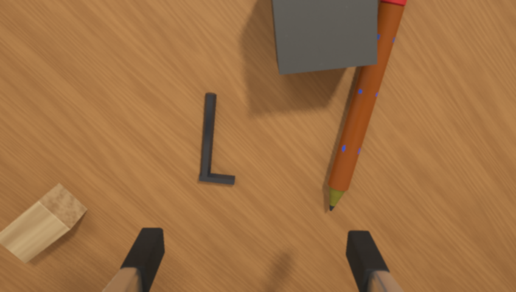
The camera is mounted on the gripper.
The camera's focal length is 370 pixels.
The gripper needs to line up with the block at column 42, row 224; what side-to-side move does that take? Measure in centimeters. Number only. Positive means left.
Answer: +13.3
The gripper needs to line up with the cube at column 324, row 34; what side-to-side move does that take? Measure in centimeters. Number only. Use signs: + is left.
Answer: -3.1
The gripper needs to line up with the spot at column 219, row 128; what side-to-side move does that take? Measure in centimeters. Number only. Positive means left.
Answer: +2.3
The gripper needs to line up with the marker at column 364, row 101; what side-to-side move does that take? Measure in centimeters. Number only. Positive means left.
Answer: -6.1
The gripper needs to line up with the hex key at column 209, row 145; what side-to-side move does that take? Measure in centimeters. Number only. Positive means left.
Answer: +2.9
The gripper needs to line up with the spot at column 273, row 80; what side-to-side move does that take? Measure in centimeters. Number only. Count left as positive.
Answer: -1.0
